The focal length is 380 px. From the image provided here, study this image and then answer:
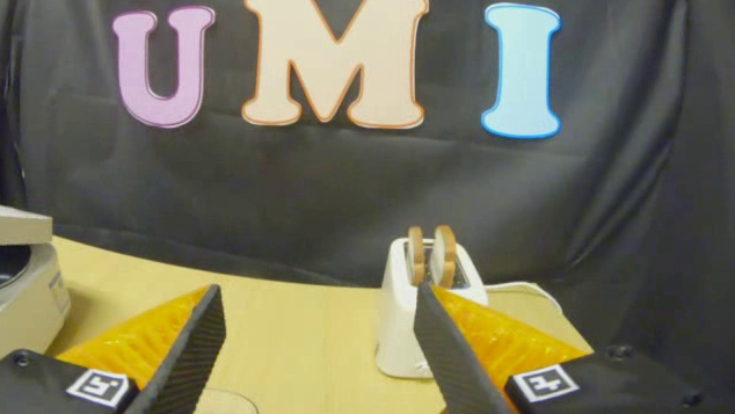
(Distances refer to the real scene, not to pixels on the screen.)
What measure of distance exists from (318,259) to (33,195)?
80.4cm

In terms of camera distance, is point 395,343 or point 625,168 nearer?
point 395,343

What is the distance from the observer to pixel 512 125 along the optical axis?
0.73 m

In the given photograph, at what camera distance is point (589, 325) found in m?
0.84

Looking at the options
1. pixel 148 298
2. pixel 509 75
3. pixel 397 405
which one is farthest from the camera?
pixel 509 75

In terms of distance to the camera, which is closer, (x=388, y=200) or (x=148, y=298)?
(x=148, y=298)

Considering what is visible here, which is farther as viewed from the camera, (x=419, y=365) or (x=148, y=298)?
(x=148, y=298)

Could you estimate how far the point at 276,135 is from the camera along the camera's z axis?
0.75 metres

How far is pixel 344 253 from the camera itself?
2.808 ft

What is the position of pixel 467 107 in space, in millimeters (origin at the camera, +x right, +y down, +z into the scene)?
(212, -225, 727)

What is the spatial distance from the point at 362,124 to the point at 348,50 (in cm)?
17.5

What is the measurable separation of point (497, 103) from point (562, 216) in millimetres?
329

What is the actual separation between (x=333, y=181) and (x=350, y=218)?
103 millimetres

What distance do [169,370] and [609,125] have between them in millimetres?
893

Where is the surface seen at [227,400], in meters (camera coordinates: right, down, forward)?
(-0.176, 0.317, 0.426)

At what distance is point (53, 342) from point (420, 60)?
897mm

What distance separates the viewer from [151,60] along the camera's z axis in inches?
26.73

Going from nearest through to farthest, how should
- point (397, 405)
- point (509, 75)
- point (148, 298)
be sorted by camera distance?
point (397, 405)
point (148, 298)
point (509, 75)

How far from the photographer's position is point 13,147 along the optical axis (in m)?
0.62

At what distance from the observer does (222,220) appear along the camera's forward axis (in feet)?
2.72

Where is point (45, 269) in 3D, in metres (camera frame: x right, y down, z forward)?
(-0.422, 0.125, 0.358)

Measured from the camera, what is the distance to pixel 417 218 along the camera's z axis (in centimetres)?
81.5

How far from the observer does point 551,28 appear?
65.4cm
